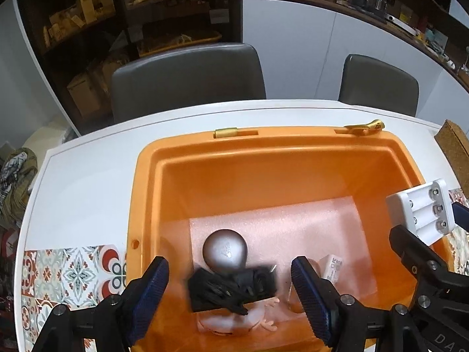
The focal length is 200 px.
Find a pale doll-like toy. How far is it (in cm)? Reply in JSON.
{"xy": [229, 324], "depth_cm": 16.7}
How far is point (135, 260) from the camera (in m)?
0.122
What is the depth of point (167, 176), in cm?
18.3
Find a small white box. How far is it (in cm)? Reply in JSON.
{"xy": [332, 266], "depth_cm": 20.8}
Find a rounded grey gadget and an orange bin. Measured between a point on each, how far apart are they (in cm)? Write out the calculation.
Rounded grey gadget: at (225, 250), depth ≈ 23.2 cm
Orange bin: at (153, 193), depth ≈ 15.9 cm
Offset across the image ≈ 8.4 cm
Depth offset = 23.2 - 15.9 = 7.3 cm
Total distance = sqrt(offset across the image^2 + depth offset^2) = sqrt(8.4^2 + 7.3^2) = 11.1 cm
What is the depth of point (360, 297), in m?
0.220
